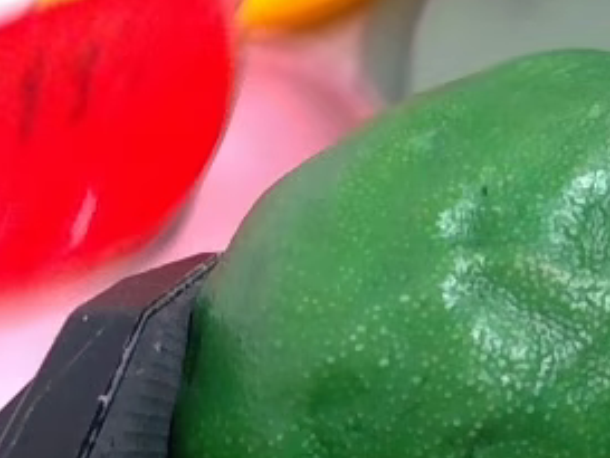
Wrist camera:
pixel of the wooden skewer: not in view
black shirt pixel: no black shirt in view
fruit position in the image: (x=499, y=358)
